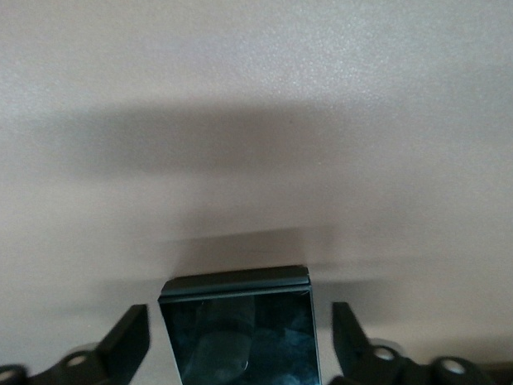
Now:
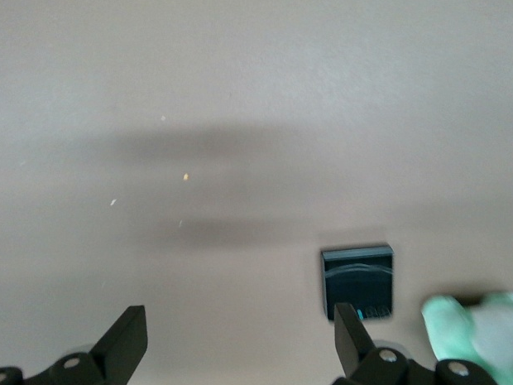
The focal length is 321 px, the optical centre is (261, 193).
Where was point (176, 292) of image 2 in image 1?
out of view
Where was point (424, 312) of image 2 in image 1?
out of view
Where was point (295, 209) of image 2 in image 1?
[91, 199]
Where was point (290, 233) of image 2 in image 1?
[92, 251]
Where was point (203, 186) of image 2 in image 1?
out of view
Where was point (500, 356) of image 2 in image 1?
out of view
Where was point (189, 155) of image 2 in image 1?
out of view
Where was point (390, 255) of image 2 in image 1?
[303, 295]
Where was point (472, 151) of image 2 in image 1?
[491, 44]
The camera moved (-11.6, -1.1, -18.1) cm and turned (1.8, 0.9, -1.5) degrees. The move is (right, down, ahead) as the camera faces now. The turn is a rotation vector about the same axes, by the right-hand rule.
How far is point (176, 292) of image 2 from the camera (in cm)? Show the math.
In image 1: out of view, so can't triangulate
Estimated depth ≈ 35.5 cm
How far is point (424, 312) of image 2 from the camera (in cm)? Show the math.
In image 1: out of view, so can't triangulate
Estimated depth ≈ 34.2 cm
